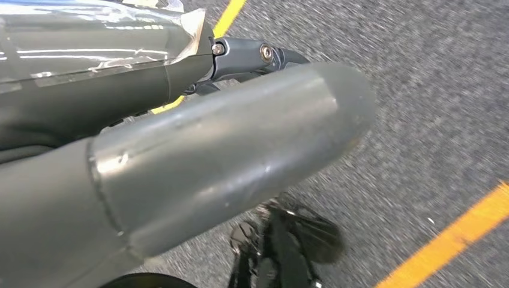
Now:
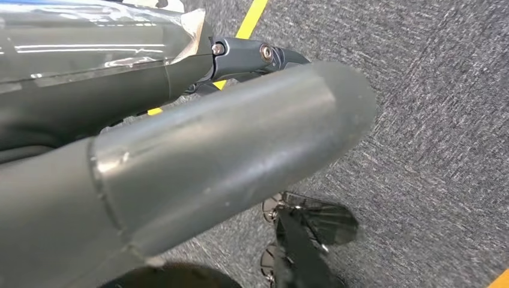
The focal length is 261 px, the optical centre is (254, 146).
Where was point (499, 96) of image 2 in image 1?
out of view
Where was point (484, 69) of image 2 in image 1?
out of view
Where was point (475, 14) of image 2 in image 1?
out of view
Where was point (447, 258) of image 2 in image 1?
out of view
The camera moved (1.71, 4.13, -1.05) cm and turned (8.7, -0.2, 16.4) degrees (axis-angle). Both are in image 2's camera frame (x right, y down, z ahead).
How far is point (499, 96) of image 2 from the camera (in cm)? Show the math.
Same point in image 1: out of view, so can't triangulate
Depth by eye ~ 31.6 cm
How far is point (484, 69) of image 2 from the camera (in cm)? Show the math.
Same point in image 1: out of view, so can't triangulate
Depth by eye ~ 32.1 cm
